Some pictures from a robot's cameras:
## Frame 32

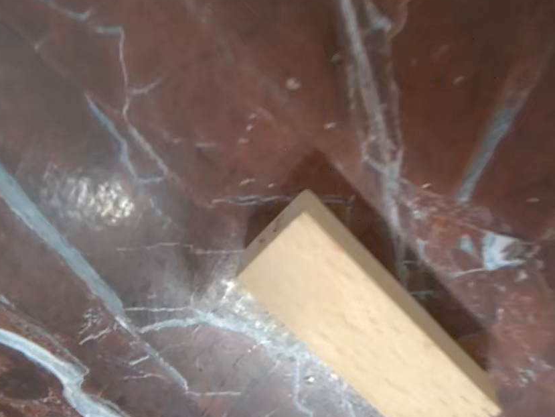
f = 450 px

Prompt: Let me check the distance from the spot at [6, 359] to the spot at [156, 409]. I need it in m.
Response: Around 0.049 m.

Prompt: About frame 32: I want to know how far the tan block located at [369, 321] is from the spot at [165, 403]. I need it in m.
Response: Around 0.075 m.

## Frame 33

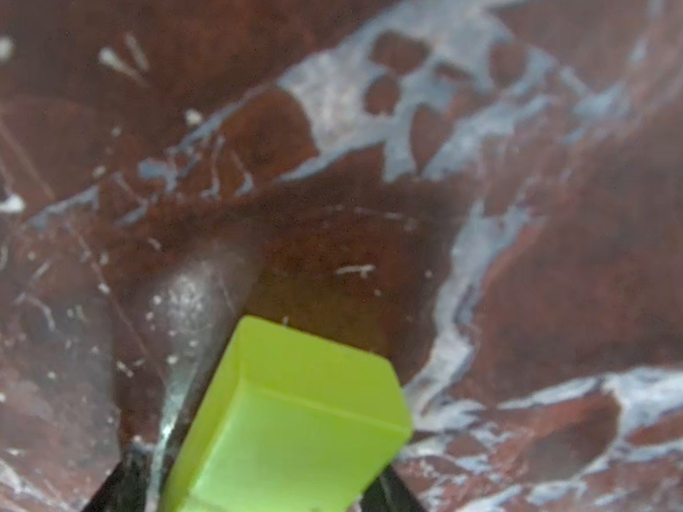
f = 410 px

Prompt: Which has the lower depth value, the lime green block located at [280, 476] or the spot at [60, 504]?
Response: The lime green block located at [280, 476].

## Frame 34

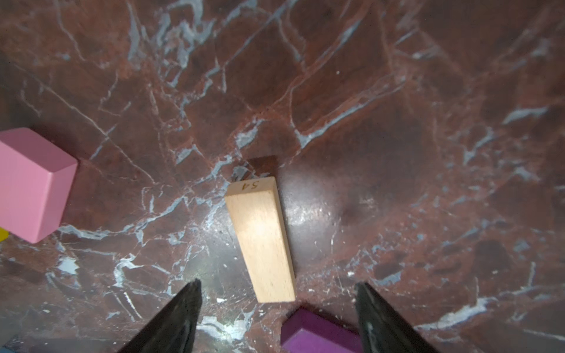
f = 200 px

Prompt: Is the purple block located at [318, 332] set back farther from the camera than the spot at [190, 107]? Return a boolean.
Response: True

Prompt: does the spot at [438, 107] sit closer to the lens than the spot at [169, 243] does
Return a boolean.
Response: True

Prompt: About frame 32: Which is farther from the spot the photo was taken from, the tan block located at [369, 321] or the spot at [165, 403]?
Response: The spot at [165, 403].

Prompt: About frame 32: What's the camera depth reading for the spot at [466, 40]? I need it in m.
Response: Around 0.098 m.

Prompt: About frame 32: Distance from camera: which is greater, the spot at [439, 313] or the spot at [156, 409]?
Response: The spot at [156, 409].

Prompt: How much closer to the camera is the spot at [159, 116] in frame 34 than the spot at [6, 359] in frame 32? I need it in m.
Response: 0.046 m.

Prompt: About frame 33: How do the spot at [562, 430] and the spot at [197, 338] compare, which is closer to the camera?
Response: The spot at [197, 338].

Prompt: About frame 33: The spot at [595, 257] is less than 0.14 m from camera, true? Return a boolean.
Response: True

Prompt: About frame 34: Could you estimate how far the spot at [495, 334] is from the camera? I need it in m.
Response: Around 0.144 m.

